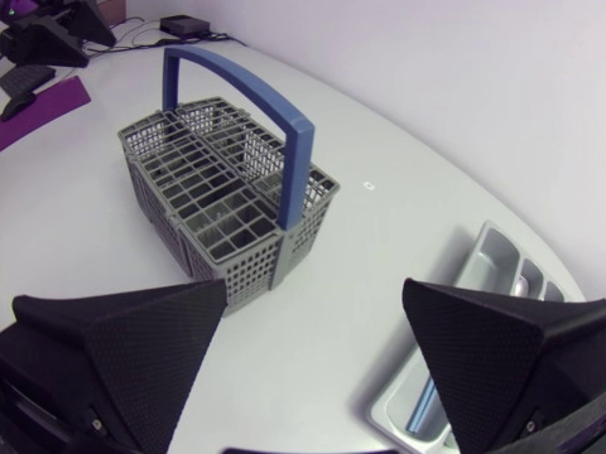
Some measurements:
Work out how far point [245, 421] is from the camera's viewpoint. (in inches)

8.9 inches

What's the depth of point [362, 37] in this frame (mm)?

588 millimeters

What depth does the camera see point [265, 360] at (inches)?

10.7 inches

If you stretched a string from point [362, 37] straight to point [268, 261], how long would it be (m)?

0.628 meters

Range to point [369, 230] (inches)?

16.3 inches

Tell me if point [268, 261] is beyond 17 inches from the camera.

no

